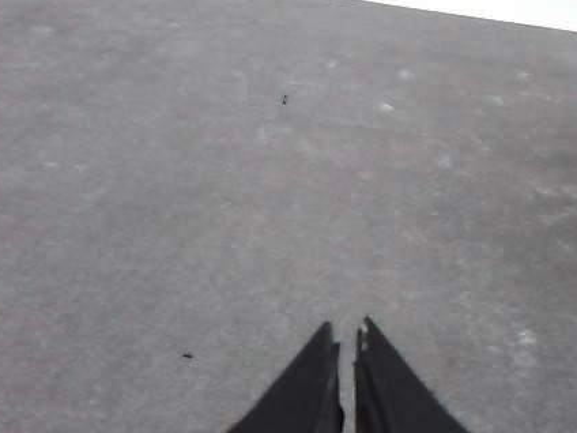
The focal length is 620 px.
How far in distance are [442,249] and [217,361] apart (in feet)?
0.46

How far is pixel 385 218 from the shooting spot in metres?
0.35

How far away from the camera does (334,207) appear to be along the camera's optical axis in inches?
13.96

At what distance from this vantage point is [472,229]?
13.75 inches

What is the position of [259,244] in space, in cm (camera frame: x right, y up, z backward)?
(-1.5, -1.4, -32.2)

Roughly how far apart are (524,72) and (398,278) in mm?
342

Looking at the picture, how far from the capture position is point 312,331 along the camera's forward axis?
10.87 inches

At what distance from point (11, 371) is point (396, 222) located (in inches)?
7.90

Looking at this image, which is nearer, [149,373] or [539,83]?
[149,373]

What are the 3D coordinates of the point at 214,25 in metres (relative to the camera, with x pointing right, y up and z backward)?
(-0.068, 0.178, -0.577)

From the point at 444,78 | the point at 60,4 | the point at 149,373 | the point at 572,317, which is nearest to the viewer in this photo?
the point at 149,373

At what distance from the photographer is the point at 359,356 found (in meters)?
0.11

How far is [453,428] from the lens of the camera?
0.279 ft

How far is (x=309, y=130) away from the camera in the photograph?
428mm

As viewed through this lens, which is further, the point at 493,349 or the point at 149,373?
the point at 493,349

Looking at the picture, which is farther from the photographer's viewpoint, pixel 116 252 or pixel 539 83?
pixel 539 83

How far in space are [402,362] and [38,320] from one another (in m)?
0.21

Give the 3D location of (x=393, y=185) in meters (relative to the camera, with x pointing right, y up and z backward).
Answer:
(0.066, 0.019, -0.380)

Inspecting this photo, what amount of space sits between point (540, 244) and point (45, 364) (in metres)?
0.26

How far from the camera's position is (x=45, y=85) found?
1.464ft

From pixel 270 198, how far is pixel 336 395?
256 mm

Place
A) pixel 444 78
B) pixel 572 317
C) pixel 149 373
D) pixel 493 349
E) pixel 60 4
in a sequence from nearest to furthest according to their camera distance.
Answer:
pixel 149 373 < pixel 493 349 < pixel 572 317 < pixel 444 78 < pixel 60 4

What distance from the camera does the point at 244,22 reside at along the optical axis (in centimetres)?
59.3
